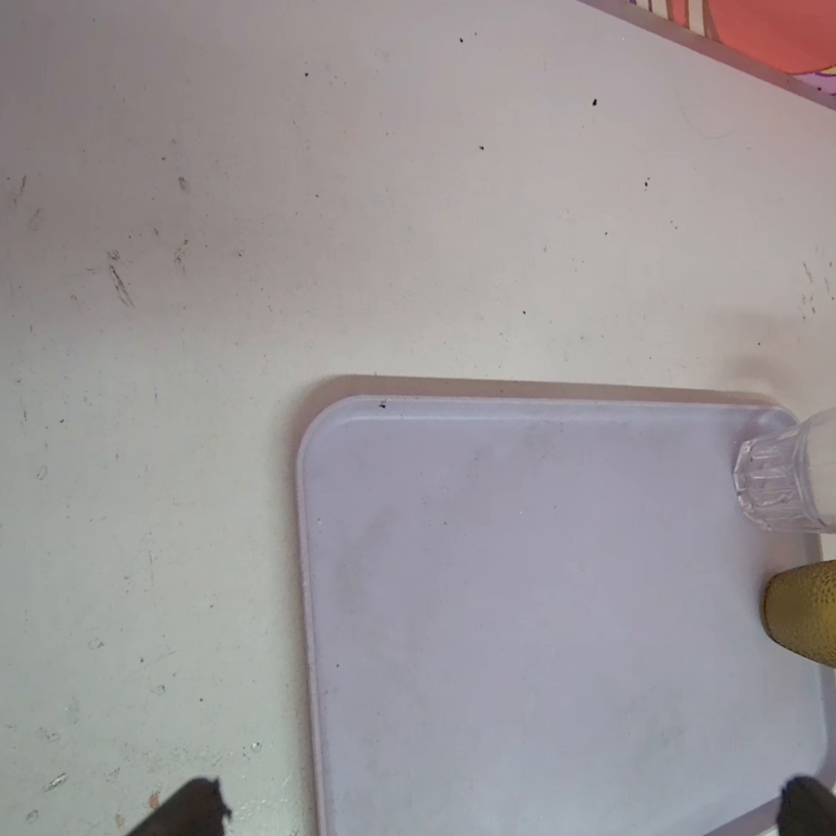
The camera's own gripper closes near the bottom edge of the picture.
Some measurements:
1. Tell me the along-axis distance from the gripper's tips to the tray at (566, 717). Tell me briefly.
0.172 meters along the approach axis.
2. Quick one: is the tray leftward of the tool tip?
No
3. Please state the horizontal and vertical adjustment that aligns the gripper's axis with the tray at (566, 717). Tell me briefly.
Go 0.039 meters right and 0.165 meters down.
